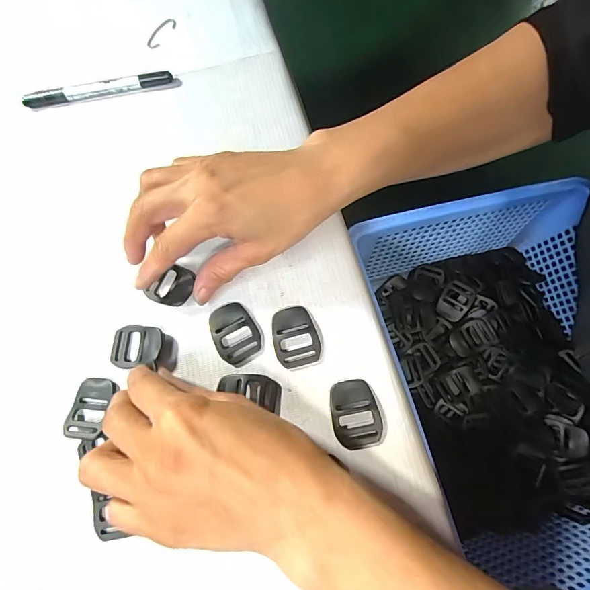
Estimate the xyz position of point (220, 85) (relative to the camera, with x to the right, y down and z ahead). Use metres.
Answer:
(-0.063, -0.177, 0.323)

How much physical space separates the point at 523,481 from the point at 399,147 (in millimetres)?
294

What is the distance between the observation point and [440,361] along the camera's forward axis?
36.5 cm

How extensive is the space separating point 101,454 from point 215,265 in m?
0.121

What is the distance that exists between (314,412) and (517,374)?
22.2 cm

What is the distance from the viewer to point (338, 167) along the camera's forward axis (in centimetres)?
22.2

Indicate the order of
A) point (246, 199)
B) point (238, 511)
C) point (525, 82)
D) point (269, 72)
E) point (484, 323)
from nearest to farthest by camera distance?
1. point (238, 511)
2. point (246, 199)
3. point (525, 82)
4. point (269, 72)
5. point (484, 323)

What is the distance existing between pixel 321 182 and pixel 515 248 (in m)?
0.299

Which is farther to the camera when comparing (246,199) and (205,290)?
(205,290)

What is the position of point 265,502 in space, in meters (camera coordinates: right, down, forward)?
(-0.013, 0.089, 0.165)

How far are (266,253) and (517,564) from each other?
1.023 ft

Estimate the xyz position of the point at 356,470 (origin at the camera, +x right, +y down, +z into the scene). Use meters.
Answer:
(0.037, 0.104, 0.229)

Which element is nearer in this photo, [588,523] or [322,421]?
[322,421]

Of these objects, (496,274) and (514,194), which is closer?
(514,194)

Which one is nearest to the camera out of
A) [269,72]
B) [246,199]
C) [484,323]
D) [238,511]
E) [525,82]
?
[238,511]

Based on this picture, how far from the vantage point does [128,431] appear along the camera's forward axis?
182 millimetres

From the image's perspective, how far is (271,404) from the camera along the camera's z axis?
9.58 inches

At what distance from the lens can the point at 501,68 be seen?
0.238 m

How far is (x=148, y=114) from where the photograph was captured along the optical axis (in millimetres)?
331

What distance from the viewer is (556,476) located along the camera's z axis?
337 millimetres

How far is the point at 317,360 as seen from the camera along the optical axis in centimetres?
24.7

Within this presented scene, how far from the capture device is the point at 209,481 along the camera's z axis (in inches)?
6.46

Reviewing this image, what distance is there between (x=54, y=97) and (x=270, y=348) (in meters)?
0.286
